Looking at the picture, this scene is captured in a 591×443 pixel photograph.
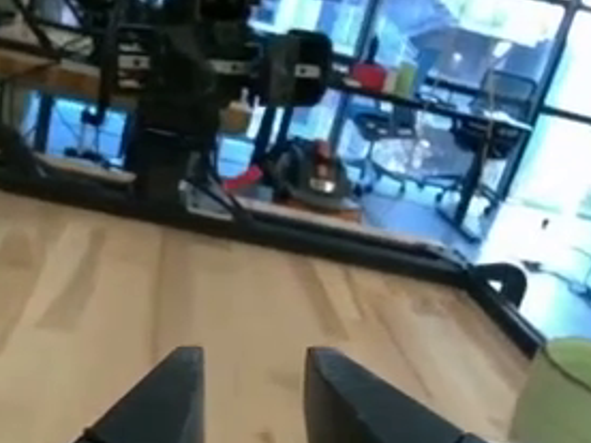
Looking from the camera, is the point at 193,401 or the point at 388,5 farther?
the point at 388,5

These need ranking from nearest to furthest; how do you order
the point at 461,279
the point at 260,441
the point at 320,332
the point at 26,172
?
the point at 260,441
the point at 320,332
the point at 26,172
the point at 461,279

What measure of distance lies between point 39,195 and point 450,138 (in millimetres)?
4159

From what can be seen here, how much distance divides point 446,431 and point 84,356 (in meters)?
0.404

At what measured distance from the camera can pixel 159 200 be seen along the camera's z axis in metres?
0.752

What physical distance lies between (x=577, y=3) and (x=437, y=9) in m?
0.836

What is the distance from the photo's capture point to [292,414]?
0.456 metres

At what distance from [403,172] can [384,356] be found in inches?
164.31

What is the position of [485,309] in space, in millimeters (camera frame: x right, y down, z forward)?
(199, 95, 774)

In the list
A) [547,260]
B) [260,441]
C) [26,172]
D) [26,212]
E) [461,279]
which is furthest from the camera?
[547,260]

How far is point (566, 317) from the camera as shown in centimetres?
369.9

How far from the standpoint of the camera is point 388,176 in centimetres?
469.7

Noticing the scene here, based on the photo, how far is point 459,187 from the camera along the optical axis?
472.0 cm

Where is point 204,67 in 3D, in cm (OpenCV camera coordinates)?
(-7.5, -12.4, 56.8)

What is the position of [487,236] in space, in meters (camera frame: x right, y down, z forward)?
(1.182, 0.103, 4.580)

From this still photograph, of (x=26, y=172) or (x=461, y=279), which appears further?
(x=461, y=279)

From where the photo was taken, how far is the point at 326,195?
2.955 m

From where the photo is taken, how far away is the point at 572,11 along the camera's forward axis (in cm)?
461.3

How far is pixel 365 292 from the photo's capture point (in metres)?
0.723

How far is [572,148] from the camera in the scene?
4767 mm

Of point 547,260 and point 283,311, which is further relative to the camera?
point 547,260

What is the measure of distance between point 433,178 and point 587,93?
3.576 feet

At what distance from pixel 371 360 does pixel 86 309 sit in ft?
0.760
